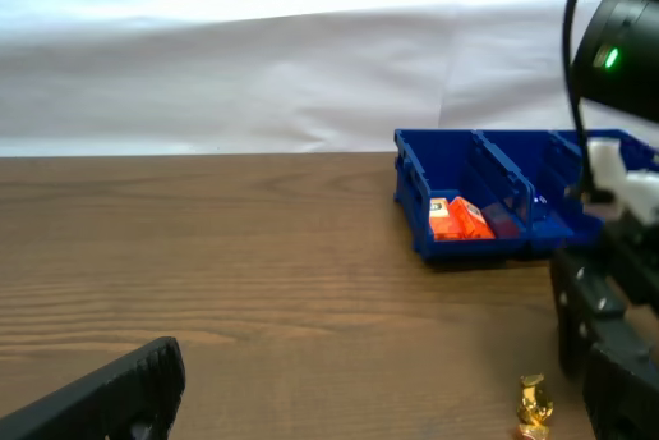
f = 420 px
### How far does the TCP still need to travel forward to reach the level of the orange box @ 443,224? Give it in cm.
Around 29.3 centimeters to go.

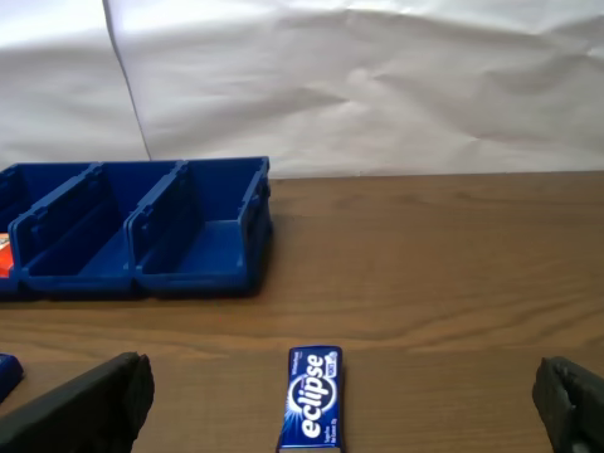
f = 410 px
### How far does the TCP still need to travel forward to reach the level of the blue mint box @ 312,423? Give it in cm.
Around 8.8 centimeters to go.

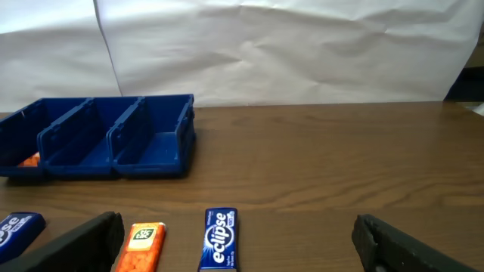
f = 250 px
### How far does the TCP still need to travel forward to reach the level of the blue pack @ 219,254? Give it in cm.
Around 8.8 centimeters to go.

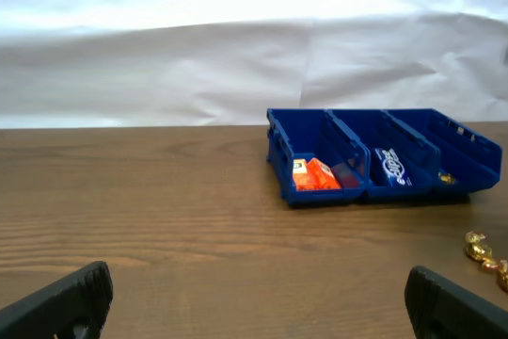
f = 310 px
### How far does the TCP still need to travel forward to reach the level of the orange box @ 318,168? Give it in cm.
Around 31.4 centimeters to go.

